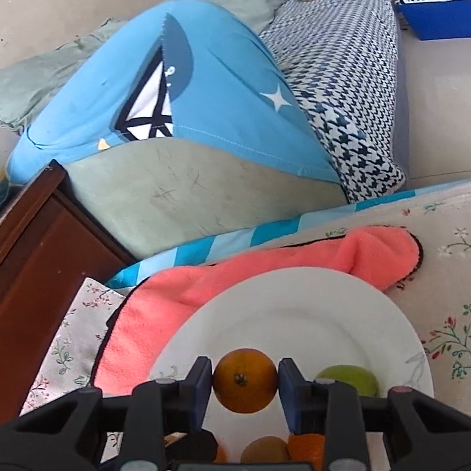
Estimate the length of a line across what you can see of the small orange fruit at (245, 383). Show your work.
Real size ~ 2.6 cm
Opposite edges: (245, 348), (245, 413)
Apparent size = 413 - 348 = 65 px
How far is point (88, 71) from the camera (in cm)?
27.7
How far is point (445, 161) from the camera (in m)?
0.707
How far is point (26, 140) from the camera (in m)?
0.385
